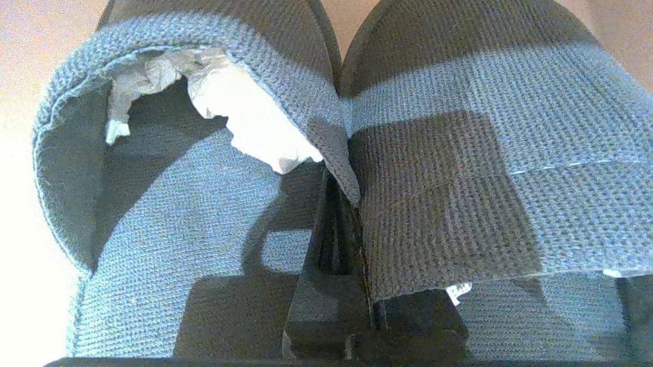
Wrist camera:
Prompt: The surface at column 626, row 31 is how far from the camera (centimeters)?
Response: 25.3

